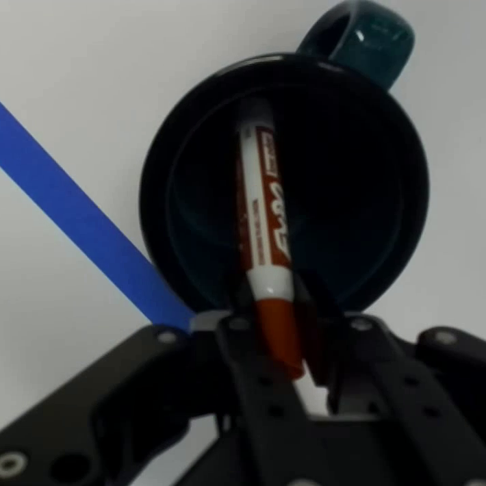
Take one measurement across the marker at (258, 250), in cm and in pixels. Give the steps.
Actual size ≈ 1.6 cm
Endpoints: (241, 253), (288, 247)
Apparent size = √((288 - 241)² + (253 - 247)²) = 47 px
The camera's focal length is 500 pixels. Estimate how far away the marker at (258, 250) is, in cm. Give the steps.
Depth = focal length · actual size / apparent size = 500 · 1.6 / 47 = 17.0 cm
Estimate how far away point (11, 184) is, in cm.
25.9
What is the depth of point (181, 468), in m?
0.315
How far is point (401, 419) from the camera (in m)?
0.087
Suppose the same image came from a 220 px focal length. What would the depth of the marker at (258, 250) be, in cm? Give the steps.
Depth = focal length · actual size / apparent size = 220 · 1.6 / 47 = 7.5 cm
